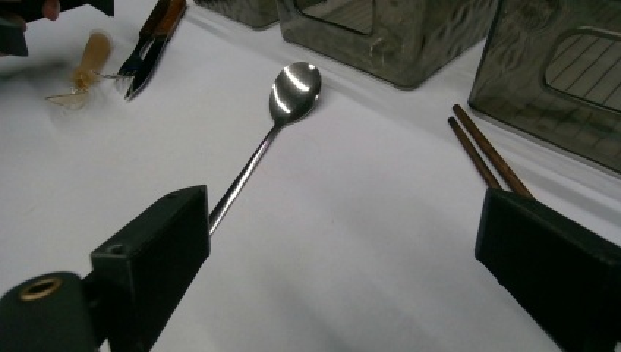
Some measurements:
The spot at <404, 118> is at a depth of 8.1 in.
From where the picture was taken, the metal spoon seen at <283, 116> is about 8.6 in away.
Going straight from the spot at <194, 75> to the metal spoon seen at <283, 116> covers 4.6 in.
